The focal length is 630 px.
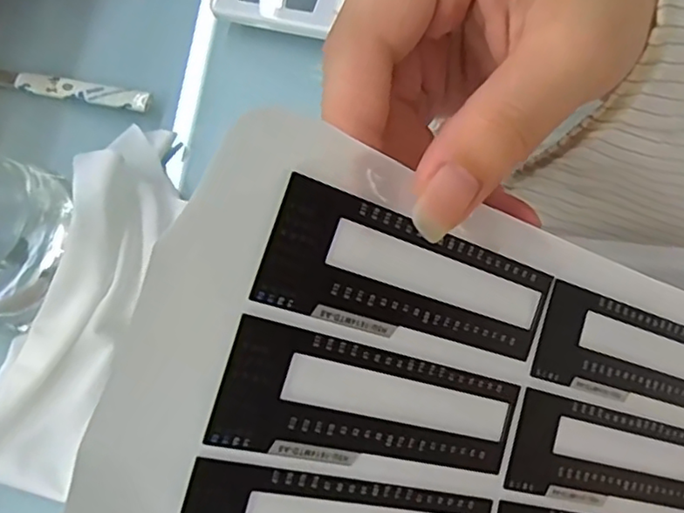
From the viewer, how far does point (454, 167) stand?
14.8 cm

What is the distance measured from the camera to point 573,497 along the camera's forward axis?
0.187 m

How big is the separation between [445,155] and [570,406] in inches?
3.57

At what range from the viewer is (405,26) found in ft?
0.492

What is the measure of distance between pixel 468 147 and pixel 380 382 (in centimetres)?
6.1

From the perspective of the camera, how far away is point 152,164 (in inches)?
12.43

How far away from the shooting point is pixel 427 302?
0.159m

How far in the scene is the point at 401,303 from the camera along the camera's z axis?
15.5 centimetres

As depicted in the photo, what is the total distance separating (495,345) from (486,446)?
1.12 inches

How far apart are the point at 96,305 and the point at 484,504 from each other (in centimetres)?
19.5

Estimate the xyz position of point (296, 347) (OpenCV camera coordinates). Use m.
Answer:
(-0.010, 0.021, 0.142)

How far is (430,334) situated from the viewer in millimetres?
160

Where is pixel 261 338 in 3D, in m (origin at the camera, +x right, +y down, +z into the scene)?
(-0.018, 0.018, 0.138)

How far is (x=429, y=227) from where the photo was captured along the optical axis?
0.149 m

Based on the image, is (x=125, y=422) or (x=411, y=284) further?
(x=411, y=284)

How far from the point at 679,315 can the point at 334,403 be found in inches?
4.99

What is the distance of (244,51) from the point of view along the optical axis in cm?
35.6

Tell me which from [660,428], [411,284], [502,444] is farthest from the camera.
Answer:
[660,428]

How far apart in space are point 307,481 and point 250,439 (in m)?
0.019

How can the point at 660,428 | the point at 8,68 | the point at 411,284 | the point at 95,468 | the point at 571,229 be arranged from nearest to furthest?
the point at 95,468
the point at 411,284
the point at 660,428
the point at 571,229
the point at 8,68

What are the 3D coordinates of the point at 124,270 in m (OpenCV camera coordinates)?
(-0.101, 0.007, 0.290)

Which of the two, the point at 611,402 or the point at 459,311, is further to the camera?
the point at 611,402

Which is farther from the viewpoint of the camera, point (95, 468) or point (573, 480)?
point (573, 480)
